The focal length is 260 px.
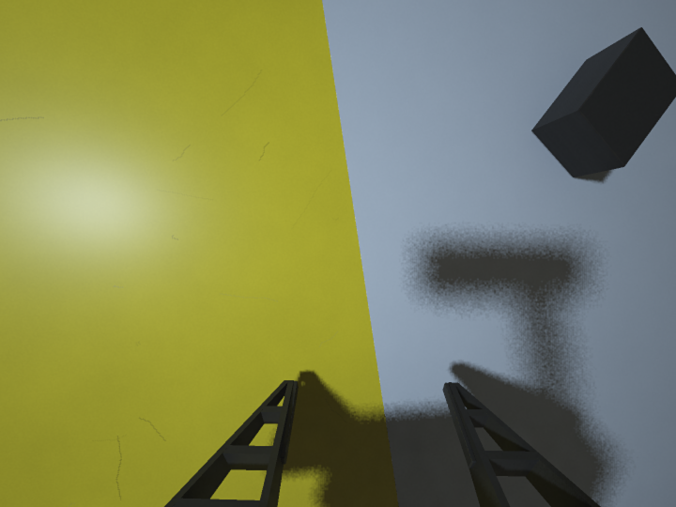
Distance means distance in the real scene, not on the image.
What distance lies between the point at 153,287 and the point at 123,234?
22 millimetres

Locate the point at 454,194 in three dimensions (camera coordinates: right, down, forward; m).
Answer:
(0.053, -0.027, 0.121)

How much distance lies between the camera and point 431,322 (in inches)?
4.83

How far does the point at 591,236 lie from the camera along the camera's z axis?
136 mm

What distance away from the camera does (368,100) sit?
111mm

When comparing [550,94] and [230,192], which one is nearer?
[230,192]

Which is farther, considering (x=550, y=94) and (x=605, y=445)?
(x=605, y=445)

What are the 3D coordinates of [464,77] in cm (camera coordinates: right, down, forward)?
(5.6, -7.8, 11.8)

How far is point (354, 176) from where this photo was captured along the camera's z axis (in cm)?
11.2

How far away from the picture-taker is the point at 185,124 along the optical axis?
3.91 inches

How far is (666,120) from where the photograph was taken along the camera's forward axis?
0.140 meters

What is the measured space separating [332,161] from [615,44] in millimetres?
134

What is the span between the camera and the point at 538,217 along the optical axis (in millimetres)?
129

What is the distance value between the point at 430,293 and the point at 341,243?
0.157 ft

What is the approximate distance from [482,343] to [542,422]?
0.059m

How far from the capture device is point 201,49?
0.324ft

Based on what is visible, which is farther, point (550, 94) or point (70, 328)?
point (550, 94)
